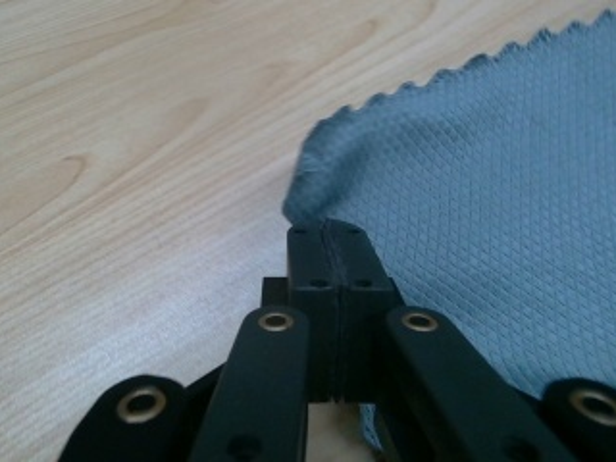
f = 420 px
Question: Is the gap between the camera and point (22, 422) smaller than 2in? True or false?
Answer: false

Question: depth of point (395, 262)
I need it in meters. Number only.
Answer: 0.114

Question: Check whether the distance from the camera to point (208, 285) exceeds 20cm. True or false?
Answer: false

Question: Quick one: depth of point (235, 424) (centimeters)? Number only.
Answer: 5.1

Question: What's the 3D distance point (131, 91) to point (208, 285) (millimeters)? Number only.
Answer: 91

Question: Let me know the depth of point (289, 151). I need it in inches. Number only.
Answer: 5.9

